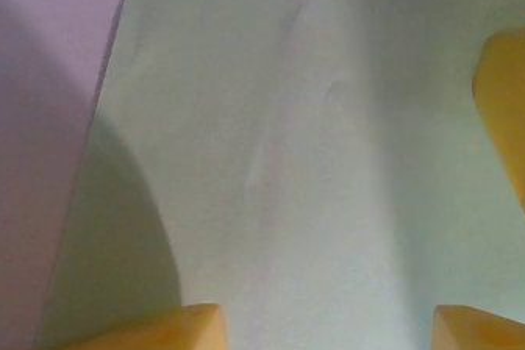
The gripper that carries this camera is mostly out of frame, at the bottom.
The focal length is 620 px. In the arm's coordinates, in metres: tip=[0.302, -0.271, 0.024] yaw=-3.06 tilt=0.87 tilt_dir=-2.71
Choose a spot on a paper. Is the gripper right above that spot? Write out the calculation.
Paper: at (336, 42)
Spot straight below the gripper: (252, 298)
Gap right in the image ≈ 0.020 m
Gap up in the image ≈ 0.041 m
Image right, in the arm's axes = (cos(yaw), sin(yaw)) = (cos(-3.06), sin(-3.06)) = (-0.997, -0.082)
Image up, in the arm's axes = (-sin(yaw), cos(yaw)) = (0.082, -0.997)
Move = gap right * image right + gap up * image up = 0.020 * (-0.997, -0.082) + 0.041 * (0.082, -0.997) = (-0.017, -0.043) m
New position = tip + move = (0.302, -0.271) + (-0.017, -0.043) = (0.285, -0.314) m
Length of the move = sqrt((-0.017)^2 + (-0.043)^2) = 0.046 m
Lined up (within 0.02 m)? 0.046 >= 0.02, so no
